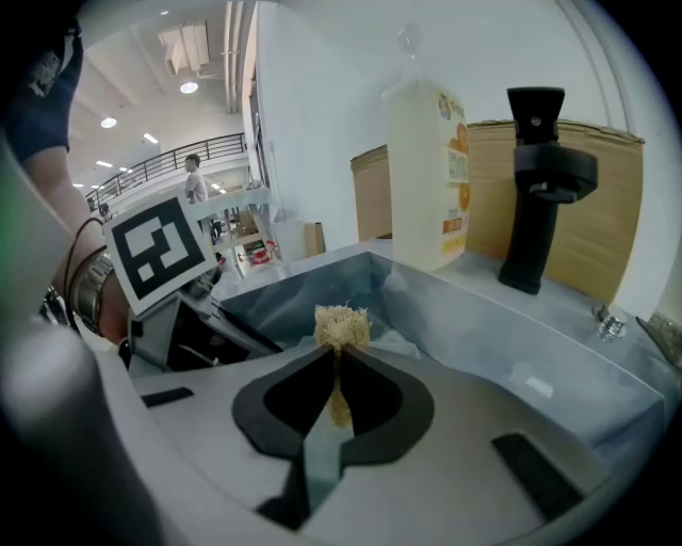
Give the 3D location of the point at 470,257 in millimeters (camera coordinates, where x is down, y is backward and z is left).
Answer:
(-14, -191, -184)

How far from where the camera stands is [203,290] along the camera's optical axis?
99 millimetres

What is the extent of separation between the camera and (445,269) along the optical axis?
175 mm

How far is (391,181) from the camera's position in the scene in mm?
176

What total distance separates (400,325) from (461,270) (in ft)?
0.448

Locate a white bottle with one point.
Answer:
(426, 172)

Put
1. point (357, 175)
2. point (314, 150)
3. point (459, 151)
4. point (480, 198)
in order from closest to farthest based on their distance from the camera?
1. point (459, 151)
2. point (480, 198)
3. point (357, 175)
4. point (314, 150)

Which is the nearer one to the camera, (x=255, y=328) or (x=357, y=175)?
(x=255, y=328)

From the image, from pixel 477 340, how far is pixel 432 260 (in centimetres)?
10.3

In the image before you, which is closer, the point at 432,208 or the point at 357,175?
the point at 432,208

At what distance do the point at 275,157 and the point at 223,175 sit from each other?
502.7 centimetres

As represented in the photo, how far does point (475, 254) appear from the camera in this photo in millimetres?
198

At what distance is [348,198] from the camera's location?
0.549 metres

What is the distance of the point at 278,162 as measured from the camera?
4.111 ft

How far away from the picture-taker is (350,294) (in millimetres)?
277

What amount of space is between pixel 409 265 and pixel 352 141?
1.500 feet

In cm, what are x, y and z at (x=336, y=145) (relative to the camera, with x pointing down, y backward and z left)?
(-44.2, -50.2, 1.7)

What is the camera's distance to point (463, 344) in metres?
0.151

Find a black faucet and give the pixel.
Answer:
(542,182)
